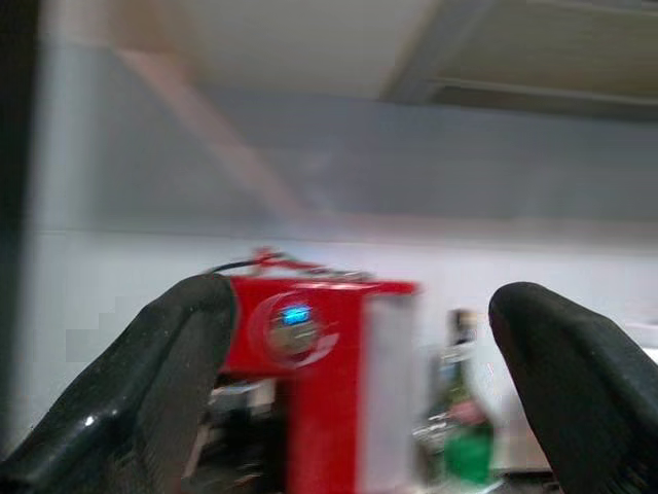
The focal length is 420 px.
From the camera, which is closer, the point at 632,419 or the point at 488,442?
the point at 632,419

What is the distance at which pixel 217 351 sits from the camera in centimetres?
9.1

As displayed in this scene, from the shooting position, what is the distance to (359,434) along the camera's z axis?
1.357 feet

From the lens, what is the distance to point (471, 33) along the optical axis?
0.46 meters

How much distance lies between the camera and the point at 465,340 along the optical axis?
0.56m

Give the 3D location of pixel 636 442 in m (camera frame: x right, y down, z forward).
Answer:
(0.042, 0.027, 0.057)

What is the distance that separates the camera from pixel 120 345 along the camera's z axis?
0.218 feet

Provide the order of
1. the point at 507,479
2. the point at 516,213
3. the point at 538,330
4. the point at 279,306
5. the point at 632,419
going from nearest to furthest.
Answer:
the point at 632,419
the point at 538,330
the point at 279,306
the point at 507,479
the point at 516,213

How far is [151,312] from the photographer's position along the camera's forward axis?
73mm

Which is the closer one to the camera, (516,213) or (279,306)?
(279,306)

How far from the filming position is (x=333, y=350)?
0.41 metres

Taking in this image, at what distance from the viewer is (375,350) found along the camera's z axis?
0.42 metres

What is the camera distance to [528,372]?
0.09m

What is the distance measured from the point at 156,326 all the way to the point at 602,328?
0.247 ft

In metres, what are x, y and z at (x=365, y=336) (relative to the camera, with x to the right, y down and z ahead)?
(0.033, 0.090, 0.419)

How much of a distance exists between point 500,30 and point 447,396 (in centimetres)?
44.2

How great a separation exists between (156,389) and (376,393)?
38.5cm

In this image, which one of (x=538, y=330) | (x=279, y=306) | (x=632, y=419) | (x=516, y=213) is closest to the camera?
(x=632, y=419)

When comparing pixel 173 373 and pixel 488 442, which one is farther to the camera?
pixel 488 442

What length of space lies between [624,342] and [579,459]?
0.068 feet

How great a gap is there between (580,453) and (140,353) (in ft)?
0.24

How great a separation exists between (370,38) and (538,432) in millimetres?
500

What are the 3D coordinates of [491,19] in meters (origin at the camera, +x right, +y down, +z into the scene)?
(0.167, -0.238, 0.436)
